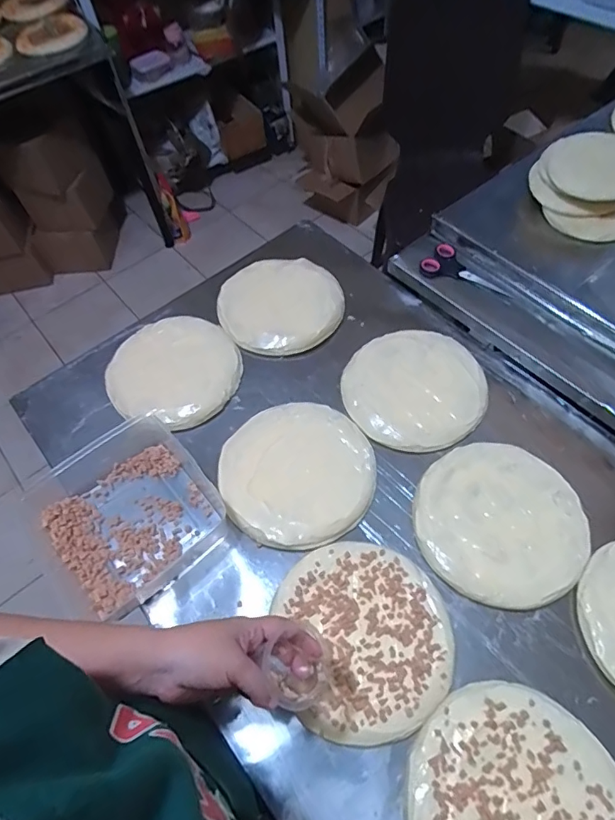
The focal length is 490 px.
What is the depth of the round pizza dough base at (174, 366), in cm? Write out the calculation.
Edges: (104, 373), (242, 373)
Real size ≈ 20.7 cm
Apparent size = 242 − 104 = 138 px
Distance from the camera = focal length × real size ÷ apparent size = 490 × 20.7 ÷ 138 = 73.5 cm
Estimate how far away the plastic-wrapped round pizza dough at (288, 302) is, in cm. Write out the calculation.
Edges: (216, 308), (345, 308)
Real size ≈ 20.9 cm
Apparent size = 345 − 216 = 129 px
Distance from the camera = focal length × real size ÷ apparent size = 490 × 20.9 ÷ 129 = 79.4 cm
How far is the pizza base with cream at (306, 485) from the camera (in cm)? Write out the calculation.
Edges: (217, 476), (376, 476)
Real size ≈ 20.8 cm
Apparent size = 376 − 217 = 159 px
Distance from the camera = focal length × real size ÷ apparent size = 490 × 20.8 ÷ 159 = 64.1 cm
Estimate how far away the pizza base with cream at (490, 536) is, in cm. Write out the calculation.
Edges: (413, 524), (589, 524)
Real size ≈ 21.5 cm
Apparent size = 589 − 413 = 176 px
Distance from the camera = focal length × real size ÷ apparent size = 490 × 21.5 ÷ 176 = 59.9 cm
